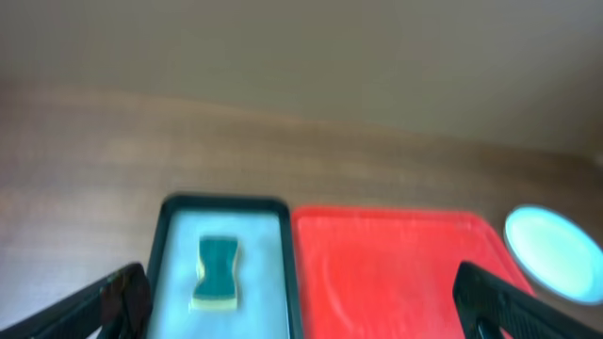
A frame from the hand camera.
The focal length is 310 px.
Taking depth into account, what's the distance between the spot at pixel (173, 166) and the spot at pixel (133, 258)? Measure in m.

0.18 meters

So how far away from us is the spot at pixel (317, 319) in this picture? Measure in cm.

41 centimeters

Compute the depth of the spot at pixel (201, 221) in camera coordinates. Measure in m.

0.47 meters

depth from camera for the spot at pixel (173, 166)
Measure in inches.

21 inches

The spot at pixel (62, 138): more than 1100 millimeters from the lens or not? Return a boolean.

false

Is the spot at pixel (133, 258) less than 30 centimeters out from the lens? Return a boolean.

false

